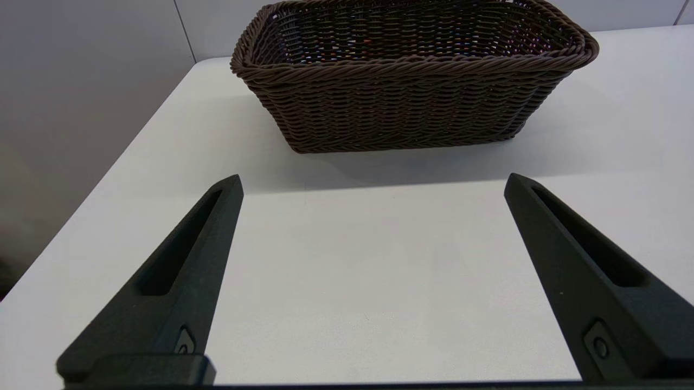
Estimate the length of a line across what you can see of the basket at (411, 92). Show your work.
True size ≈ 25.7 cm
Edge pixels: (238, 76), (566, 76)
Size in the image = 566 - 238 = 328 px
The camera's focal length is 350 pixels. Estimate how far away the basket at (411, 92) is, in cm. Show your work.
Distance from the camera = focal length * true size / size in the image = 350 * 25.7 / 328 = 27.4 cm
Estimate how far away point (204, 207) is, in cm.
10.0
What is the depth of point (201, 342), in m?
0.080
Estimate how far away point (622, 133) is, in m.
0.349
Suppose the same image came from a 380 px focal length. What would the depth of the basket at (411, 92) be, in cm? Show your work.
Distance from the camera = focal length * true size / size in the image = 380 * 25.7 / 328 = 29.8 cm
